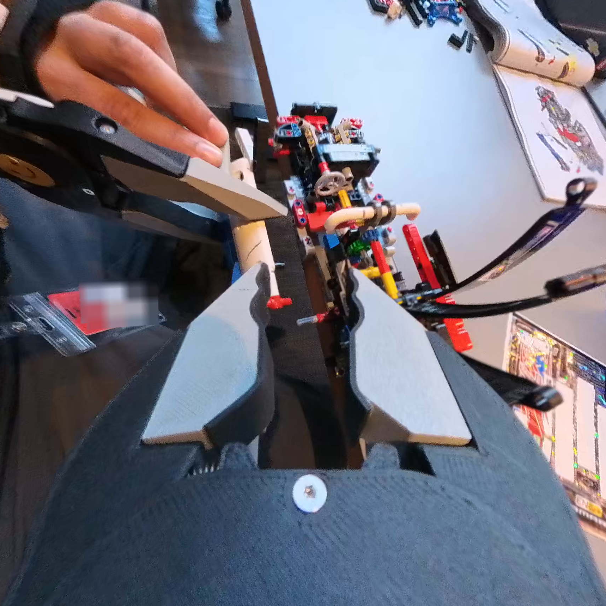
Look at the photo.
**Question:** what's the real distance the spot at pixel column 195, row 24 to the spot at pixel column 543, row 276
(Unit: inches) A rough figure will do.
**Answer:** That's roughly 65 in.

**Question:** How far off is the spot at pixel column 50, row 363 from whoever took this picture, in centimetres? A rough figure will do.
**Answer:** Roughly 25 cm.

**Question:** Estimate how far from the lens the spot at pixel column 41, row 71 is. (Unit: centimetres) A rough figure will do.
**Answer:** 14 cm from the camera.

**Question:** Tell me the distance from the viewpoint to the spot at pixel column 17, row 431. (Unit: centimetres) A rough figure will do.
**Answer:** Estimated at 22 cm.

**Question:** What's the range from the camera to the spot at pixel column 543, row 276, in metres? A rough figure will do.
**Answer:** About 0.31 m.

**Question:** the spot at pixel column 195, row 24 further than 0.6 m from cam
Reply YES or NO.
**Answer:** YES

